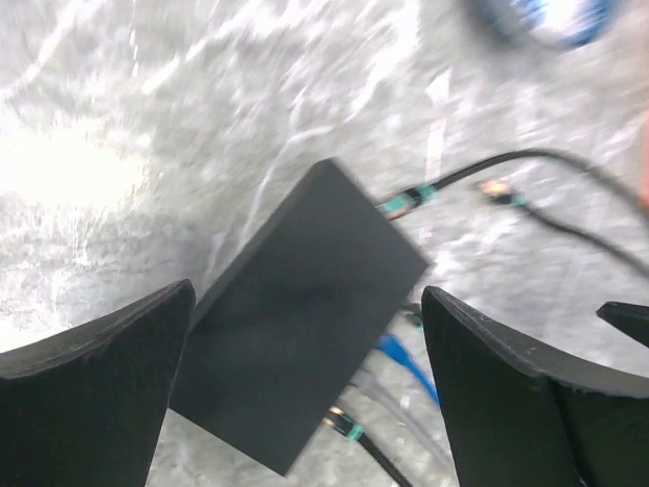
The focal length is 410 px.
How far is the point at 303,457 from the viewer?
26.3 cm

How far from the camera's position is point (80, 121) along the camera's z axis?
199 mm

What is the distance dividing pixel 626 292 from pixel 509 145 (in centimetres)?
21.9

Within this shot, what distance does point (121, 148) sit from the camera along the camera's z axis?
0.208 meters

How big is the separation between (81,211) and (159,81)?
79mm

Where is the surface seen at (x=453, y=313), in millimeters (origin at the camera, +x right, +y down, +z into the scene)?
(36, 20, 114)

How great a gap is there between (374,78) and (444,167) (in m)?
0.081

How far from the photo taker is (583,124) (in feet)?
1.195

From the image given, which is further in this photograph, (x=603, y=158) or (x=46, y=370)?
(x=603, y=158)

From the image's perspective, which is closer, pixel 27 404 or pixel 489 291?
pixel 27 404

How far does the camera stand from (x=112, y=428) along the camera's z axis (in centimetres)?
9.4

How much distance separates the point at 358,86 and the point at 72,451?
245 millimetres

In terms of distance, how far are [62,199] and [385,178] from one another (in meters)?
0.189

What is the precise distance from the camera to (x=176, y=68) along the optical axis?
0.712 feet

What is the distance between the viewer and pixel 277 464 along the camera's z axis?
229 millimetres

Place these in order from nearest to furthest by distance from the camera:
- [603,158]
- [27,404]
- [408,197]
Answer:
[27,404] → [408,197] → [603,158]

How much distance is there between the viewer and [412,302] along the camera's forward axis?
0.960 ft

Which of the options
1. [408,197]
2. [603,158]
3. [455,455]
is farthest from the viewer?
[603,158]

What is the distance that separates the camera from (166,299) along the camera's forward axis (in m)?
0.126

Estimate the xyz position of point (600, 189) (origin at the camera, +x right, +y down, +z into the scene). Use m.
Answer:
(0.259, -0.050, 0.380)

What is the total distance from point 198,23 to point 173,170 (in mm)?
81

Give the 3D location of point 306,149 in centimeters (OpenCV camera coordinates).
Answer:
(-1.1, -5.8, 25.1)

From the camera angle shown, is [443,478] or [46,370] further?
[443,478]
